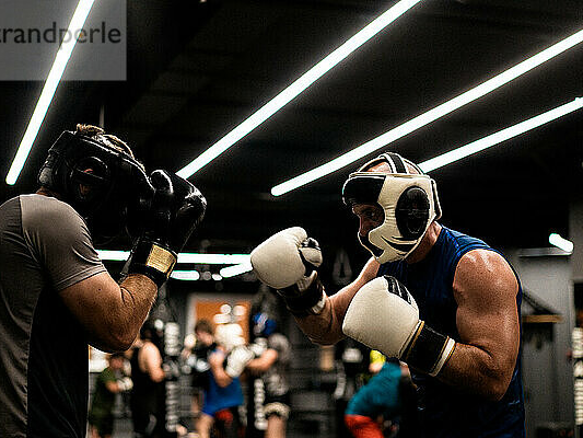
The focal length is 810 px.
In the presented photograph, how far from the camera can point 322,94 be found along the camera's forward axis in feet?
24.8

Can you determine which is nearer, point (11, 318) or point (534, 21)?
point (11, 318)

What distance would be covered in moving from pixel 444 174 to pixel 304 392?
24.7 ft

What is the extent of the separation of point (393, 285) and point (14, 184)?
8309mm

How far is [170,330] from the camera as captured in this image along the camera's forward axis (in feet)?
31.8

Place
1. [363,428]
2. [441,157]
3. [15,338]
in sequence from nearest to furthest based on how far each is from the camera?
[15,338], [363,428], [441,157]

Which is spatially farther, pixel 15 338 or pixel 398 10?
pixel 398 10

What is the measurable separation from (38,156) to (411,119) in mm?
4286

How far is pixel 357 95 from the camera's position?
24.8 ft

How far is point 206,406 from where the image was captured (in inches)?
345

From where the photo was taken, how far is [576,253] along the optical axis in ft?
26.7

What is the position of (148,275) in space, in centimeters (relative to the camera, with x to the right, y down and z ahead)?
(-36, 14, 205)

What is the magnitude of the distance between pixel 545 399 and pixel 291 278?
11.7 meters

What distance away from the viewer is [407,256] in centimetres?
249

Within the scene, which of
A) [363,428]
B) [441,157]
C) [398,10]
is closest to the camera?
[398,10]

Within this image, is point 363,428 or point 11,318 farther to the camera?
point 363,428

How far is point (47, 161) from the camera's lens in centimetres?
214

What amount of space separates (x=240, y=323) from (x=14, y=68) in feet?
44.8

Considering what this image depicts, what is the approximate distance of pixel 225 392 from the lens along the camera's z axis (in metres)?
8.75

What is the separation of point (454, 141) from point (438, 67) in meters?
2.06

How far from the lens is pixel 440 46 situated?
6.14 meters

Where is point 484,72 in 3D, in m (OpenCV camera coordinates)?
(1.54, -1.16, 6.44)

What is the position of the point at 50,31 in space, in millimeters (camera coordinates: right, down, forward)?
(-1595, -1243, 5348)
